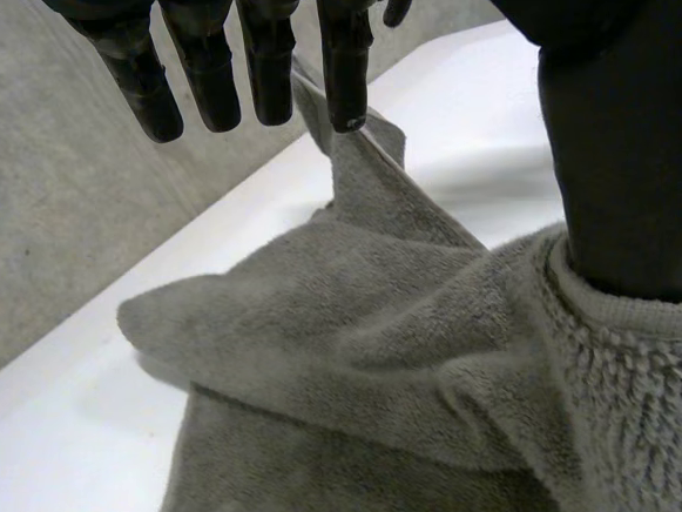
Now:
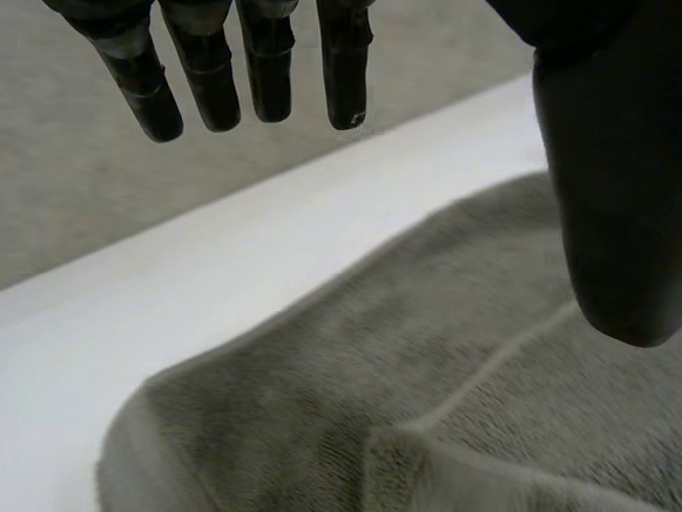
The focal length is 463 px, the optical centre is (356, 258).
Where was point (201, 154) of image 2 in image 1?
[126, 209]
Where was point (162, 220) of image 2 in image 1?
[105, 284]
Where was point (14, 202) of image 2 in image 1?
out of view
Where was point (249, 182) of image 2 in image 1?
[181, 223]
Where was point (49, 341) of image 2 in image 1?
[35, 436]
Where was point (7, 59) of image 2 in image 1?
out of view
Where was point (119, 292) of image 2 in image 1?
[90, 368]
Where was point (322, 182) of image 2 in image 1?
[254, 204]
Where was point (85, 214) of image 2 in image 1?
[23, 301]
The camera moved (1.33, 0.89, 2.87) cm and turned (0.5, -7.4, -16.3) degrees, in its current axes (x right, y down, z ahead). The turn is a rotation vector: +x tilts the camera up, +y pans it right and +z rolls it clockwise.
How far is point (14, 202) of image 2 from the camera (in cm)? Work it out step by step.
In image 1: out of view, so can't triangulate
Estimated depth: about 58.0 cm
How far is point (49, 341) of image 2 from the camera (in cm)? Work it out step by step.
In image 1: (35, 436)
Lens distortion: small
Without the rotation = (35, 436) rotated by (-0.5, 7.4, 16.3) degrees = (82, 344)
Shift in x = 82 - 49 = 33 px
Pixels from centre = 82 - 356 = -274 px
Depth = (focal length * move right - pixels from centre * move ahead) / shift = (463 * 1.33 - (-274) * 2.87) / 33 = (615.79 - (-786.38)) / 33 = 1402.17 / 33 = 42.5 cm
